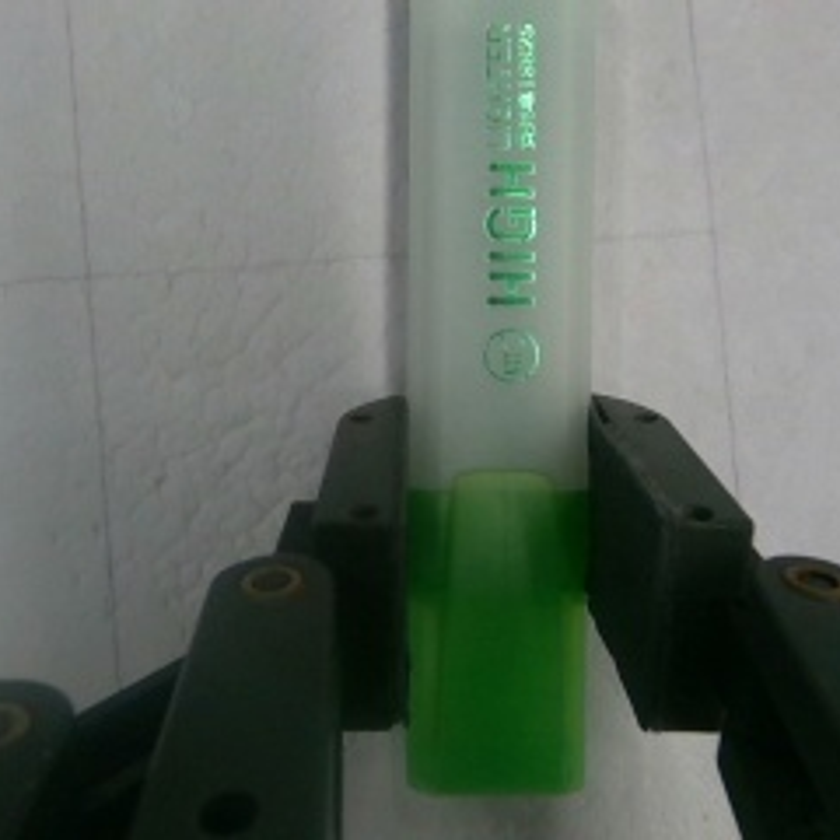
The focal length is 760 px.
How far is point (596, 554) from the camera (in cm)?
8.5
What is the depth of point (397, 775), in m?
0.097
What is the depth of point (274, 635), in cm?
6.3
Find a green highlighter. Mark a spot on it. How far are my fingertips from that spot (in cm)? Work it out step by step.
Where the fingertips would meet: pixel (488, 477), depth ≈ 11.2 cm
Green highlighter: pixel (498, 50), depth ≈ 8.7 cm
Forward = object depth - fingertip depth = 8.7 - 11.2 = -2.5 cm
Right of the fingertips ≈ -0.1 cm
Down from the fingertips ≈ -5.1 cm
Distance = √(forward² + right² + down²) = √((-2.5)² + (-0.1)² + (-5.1)²) = 5.7 cm
